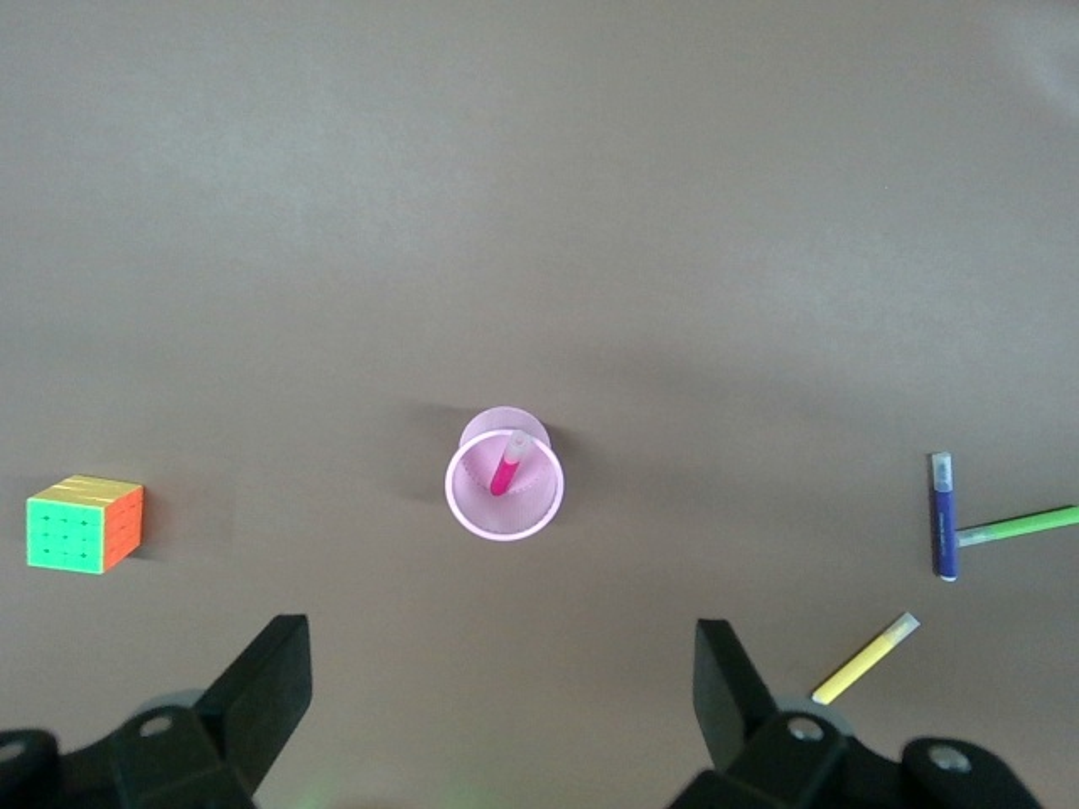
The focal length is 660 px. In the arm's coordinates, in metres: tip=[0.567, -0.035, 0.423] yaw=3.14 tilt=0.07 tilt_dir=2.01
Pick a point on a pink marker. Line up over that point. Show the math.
Pink marker: pixel (518, 442)
Spot straight below the gripper: (518, 415)
Gap right in the picture ≈ 0.000 m
Gap up in the picture ≈ -0.009 m
Picture right, in the arm's axes = (cos(yaw), sin(yaw)) = (cos(3.14), sin(3.14)) = (-1.000, 0.002)
Picture up, in the arm's axes = (-sin(yaw), cos(yaw)) = (-0.002, -1.000)
Move = gap right * picture right + gap up * picture up = 0.000 * (-1.000, 0.002) + (-0.009) * (-0.002, -1.000) = (0.000, 0.009) m
Target = tip + move = (0.567, -0.035) + (0.000, 0.009) = (0.567, -0.026) m
Length of the move = sqrt(0.000^2 + 0.009^2) = 0.009 m
Already lined up (within 0.02 m)? 0.009 < 0.02, so yes
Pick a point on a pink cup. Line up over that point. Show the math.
Pink cup: pixel (508, 518)
Spot straight below the gripper: (518, 415)
Gap right in the picture ≈ -0.011 m
Gap up in the picture ≈ -0.082 m
Picture right, in the arm's axes = (cos(yaw), sin(yaw)) = (cos(3.14), sin(3.14)) = (-1.000, 0.002)
Picture up, in the arm's axes = (-sin(yaw), cos(yaw)) = (-0.002, -1.000)
Move = gap right * picture right + gap up * picture up = -0.011 * (-1.000, 0.002) + (-0.082) * (-0.002, -1.000) = (0.011, 0.082) m
Target = tip + move = (0.567, -0.035) + (0.011, 0.082) = (0.578, 0.047) m
Length of the move = sqrt(0.011^2 + 0.082^2) = 0.083 m
Already lined up (within 0.02 m)? 0.083 >= 0.02, so no
